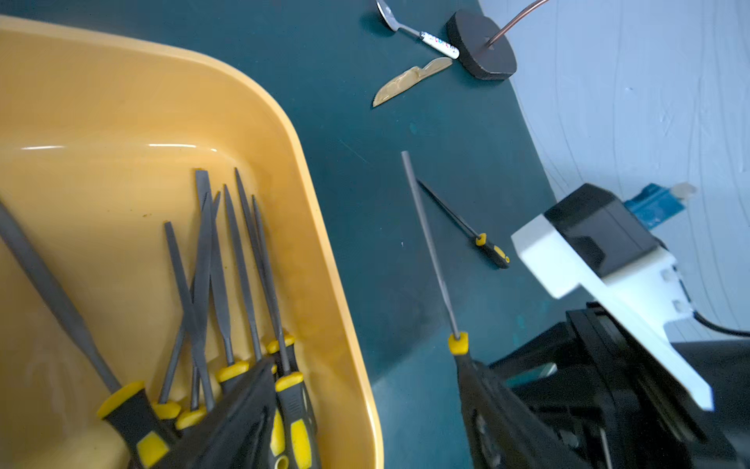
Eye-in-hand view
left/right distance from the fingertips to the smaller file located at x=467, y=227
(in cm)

right by 12.1 cm

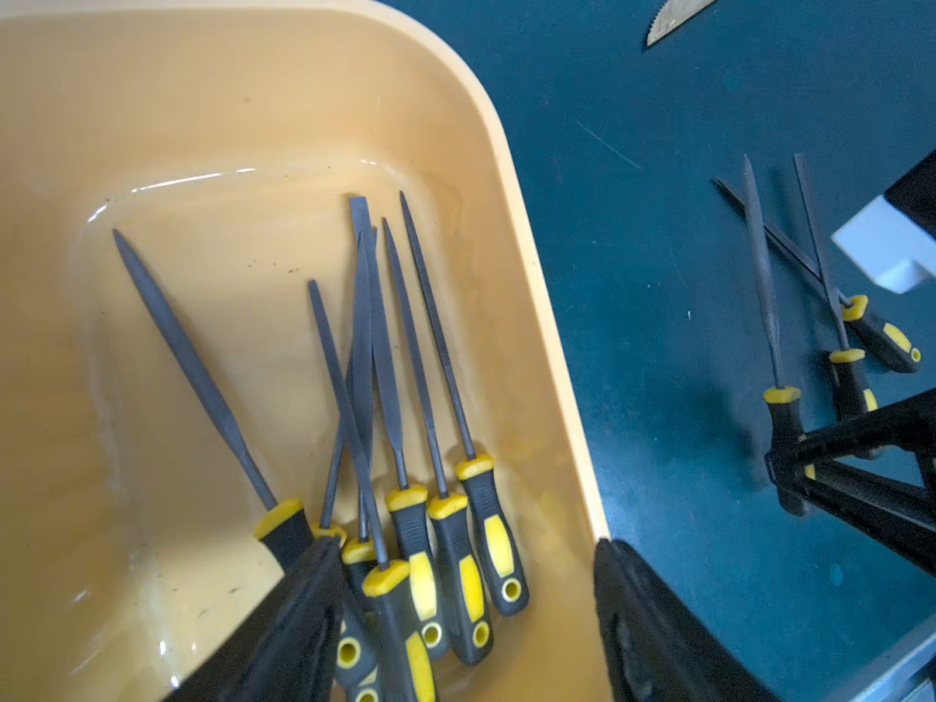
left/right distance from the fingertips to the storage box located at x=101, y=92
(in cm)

left by 11.0 cm

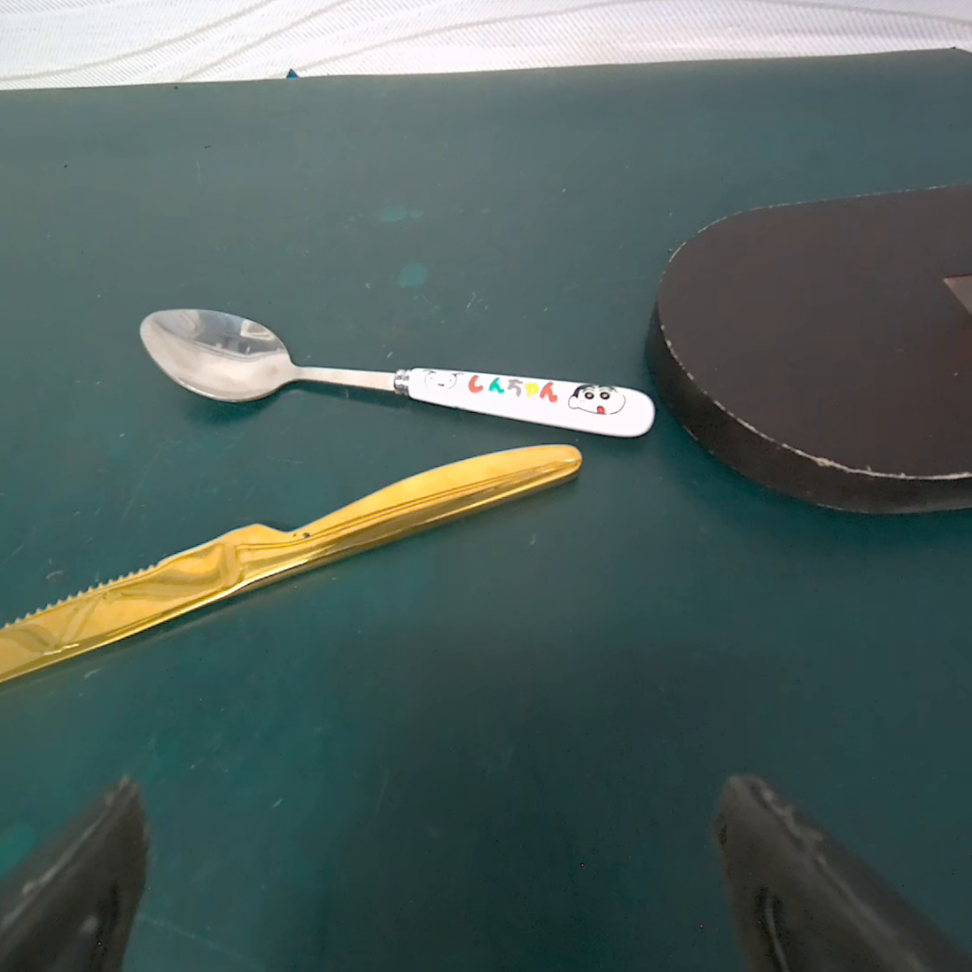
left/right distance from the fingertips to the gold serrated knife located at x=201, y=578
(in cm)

left by 6.7 cm

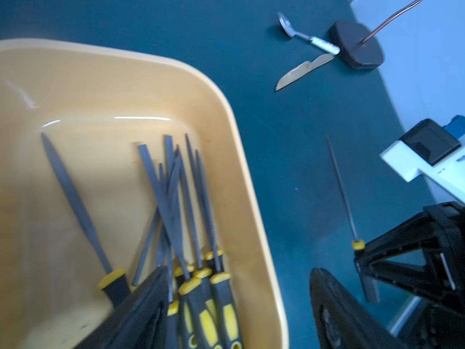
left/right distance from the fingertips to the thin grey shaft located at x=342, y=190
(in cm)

right by 16.2 cm

